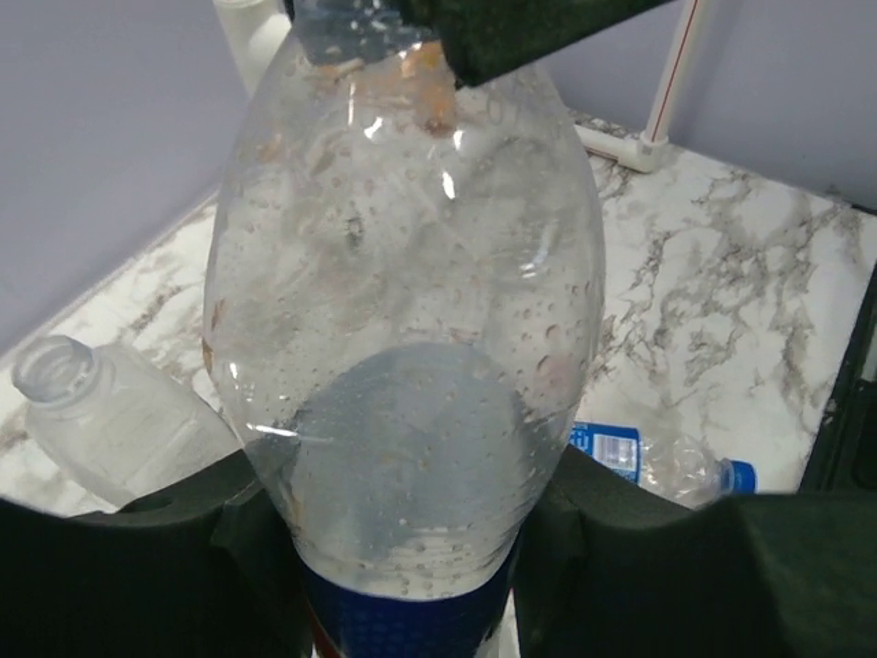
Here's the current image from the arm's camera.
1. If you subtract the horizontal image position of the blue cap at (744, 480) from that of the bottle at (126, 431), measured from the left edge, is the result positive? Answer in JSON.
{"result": "no"}
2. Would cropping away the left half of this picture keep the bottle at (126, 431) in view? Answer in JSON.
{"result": "no"}
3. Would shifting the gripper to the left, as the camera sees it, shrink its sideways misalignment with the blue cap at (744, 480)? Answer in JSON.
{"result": "no"}
